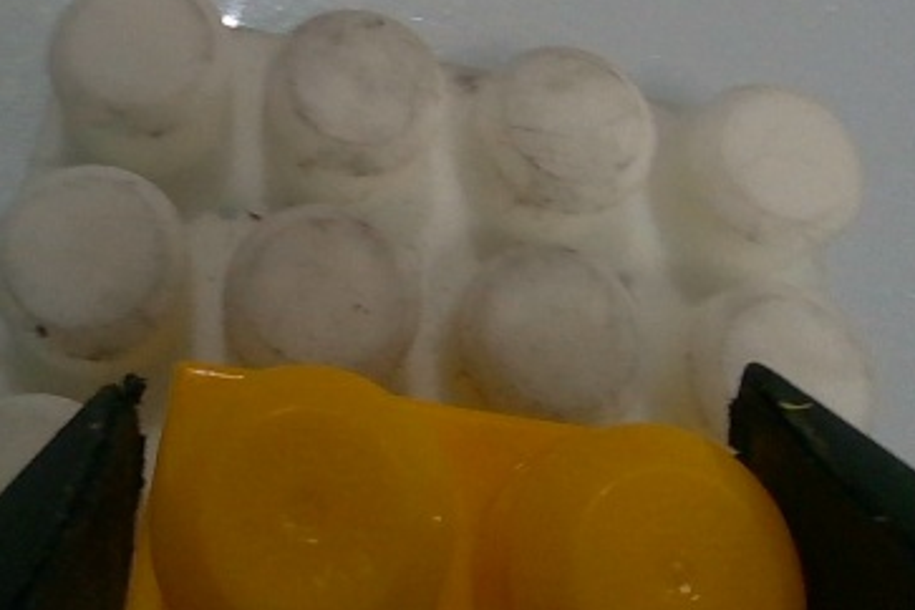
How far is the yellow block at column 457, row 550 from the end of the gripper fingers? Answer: Approximately 1.9 cm.
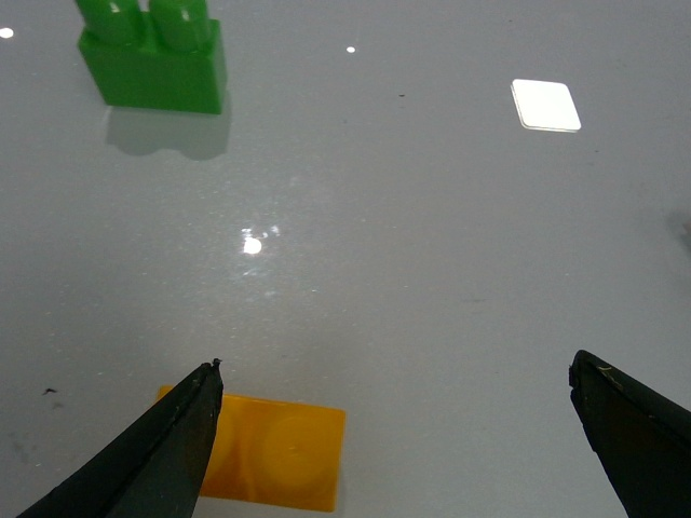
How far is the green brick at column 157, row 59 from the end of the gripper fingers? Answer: Approximately 19.3 cm.
